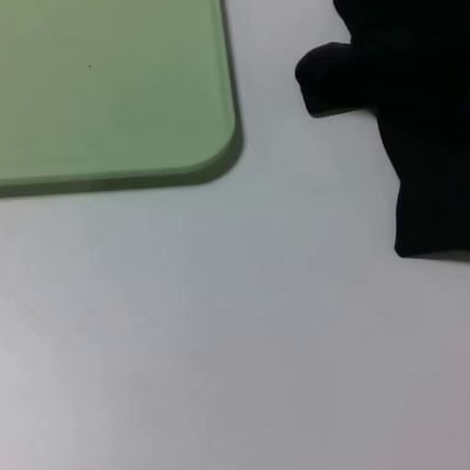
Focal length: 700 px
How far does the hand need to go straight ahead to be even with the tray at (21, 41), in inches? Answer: 13.5
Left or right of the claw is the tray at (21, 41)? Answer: left
